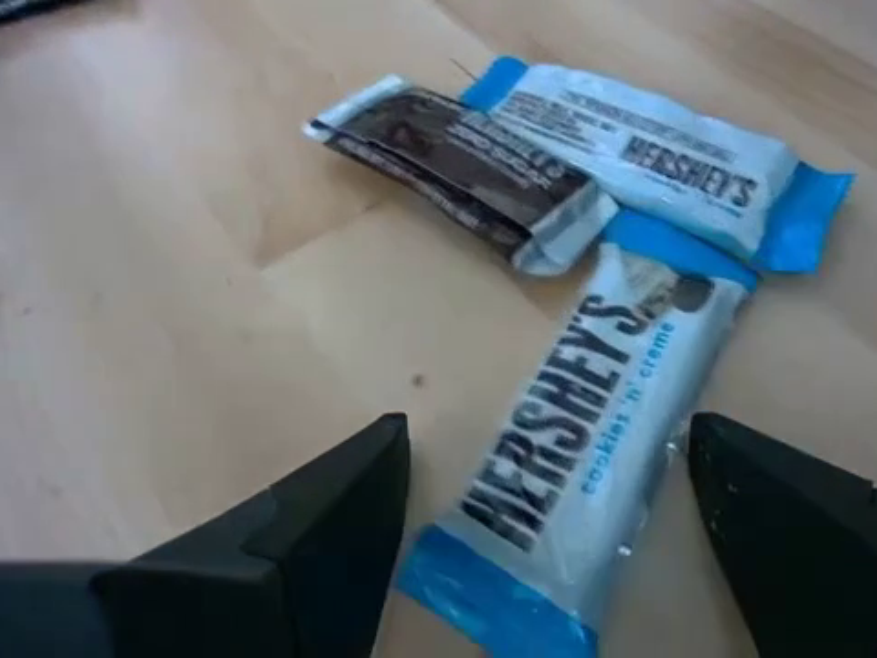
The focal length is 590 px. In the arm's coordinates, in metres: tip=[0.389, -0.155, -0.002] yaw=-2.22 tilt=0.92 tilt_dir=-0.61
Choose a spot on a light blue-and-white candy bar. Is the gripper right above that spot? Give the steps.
Light blue-and-white candy bar: pixel (591, 413)
Going straight down, the gripper lands at: (553, 437)
Error right in the image ~ 0.006 m
Error up in the image ~ 0.002 m
Image right, in the arm's axes = (cos(yaw), sin(yaw)) = (cos(-2.22), sin(-2.22)) = (-0.605, -0.797)
Image up, in the arm's axes = (-sin(yaw), cos(yaw)) = (0.797, -0.605)
Move = error right * image right + error up * image up = 0.006 * (-0.605, -0.797) + 0.002 * (0.797, -0.605) = (-0.002, -0.006) m
New position = tip + move = (0.389, -0.155) + (-0.002, -0.006) = (0.387, -0.161) m
Length of the move = sqrt((-0.002)**2 + (-0.006)**2) = 0.006 m
Lined up (within 0.02 m)? 0.006 < 0.02, so yes
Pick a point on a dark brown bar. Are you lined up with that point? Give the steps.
Dark brown bar: pixel (455, 156)
Going straight down, the gripper lands at: (553, 437)
Error right in the image ~ -0.019 m
Error up in the image ~ 0.063 m
Image right, in the arm's axes = (cos(yaw), sin(yaw)) = (cos(-2.22), sin(-2.22)) = (-0.605, -0.797)
Image up, in the arm's axes = (-sin(yaw), cos(yaw)) = (0.797, -0.605)
Move = error right * image right + error up * image up = -0.019 * (-0.605, -0.797) + 0.063 * (0.797, -0.605) = (0.062, -0.023) m
New position = tip + move = (0.389, -0.155) + (0.062, -0.023) = (0.451, -0.178) m
Length of the move = sqrt(0.062**2 + (-0.023)**2) = 0.066 m
Lined up (within 0.02 m)? 0.066 >= 0.02, so no
